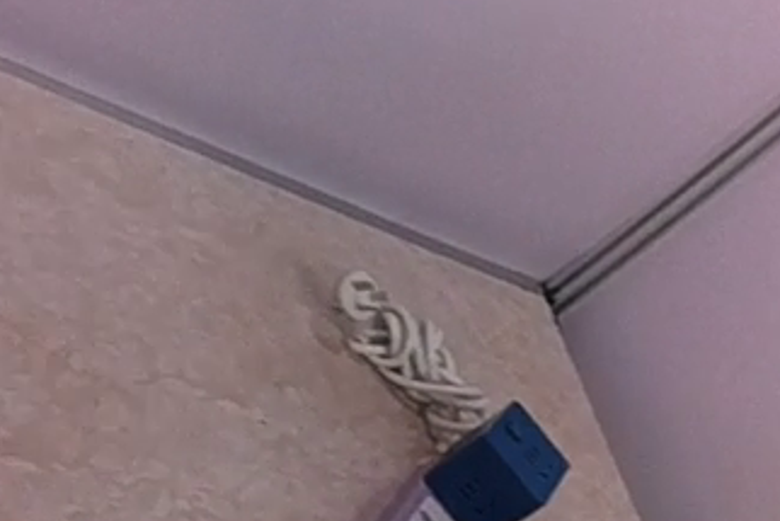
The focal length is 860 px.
Let me know whether the blue cube exceeds 0.12 metres in width. Yes or no? no
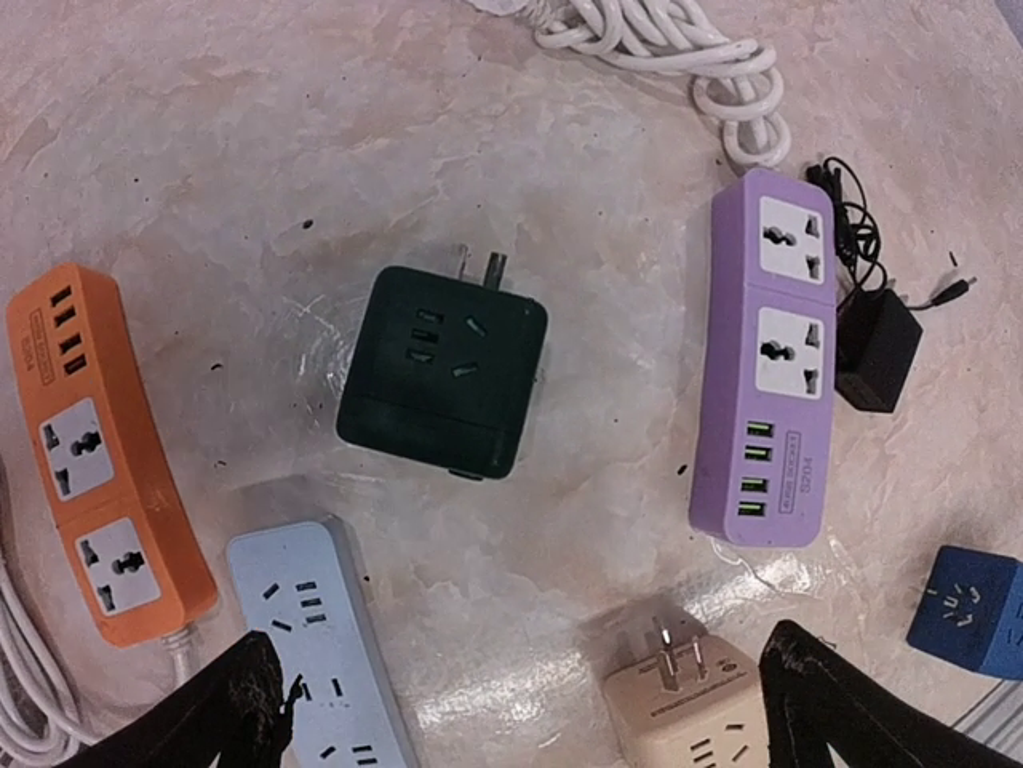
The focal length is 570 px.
Let me know whether the black cube adapter at 445,359 exceeds 0.03 metres in width. Yes or no? yes
